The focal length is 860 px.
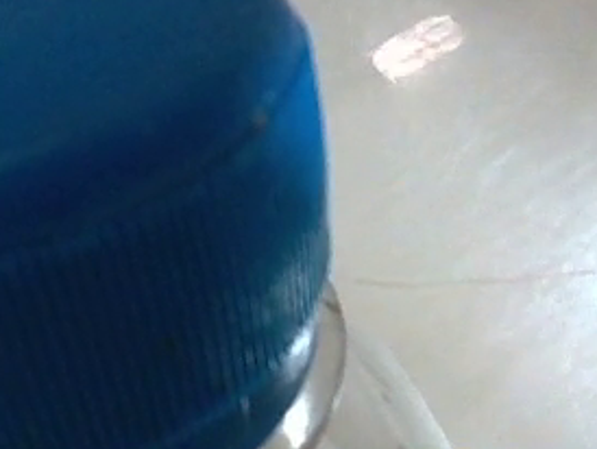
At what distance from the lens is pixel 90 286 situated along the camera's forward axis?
0.226 feet

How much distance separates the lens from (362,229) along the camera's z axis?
0.138m

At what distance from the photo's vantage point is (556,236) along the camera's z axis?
0.488 ft

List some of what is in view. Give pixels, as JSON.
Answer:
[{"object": "blue cap", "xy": [25, 225]}]

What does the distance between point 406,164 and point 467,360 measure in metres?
0.043

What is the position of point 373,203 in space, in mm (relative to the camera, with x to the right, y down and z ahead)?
(11, -3, 136)

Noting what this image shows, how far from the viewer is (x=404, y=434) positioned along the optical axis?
100 millimetres

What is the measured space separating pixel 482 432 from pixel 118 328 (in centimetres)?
11.4

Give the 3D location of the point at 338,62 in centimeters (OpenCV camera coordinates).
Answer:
(0.5, -2.3, 12.2)

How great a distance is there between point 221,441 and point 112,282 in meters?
0.019

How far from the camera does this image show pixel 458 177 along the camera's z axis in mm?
138

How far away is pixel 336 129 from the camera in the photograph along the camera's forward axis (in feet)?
0.419

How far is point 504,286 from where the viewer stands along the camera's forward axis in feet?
0.497

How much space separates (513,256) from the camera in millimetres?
149
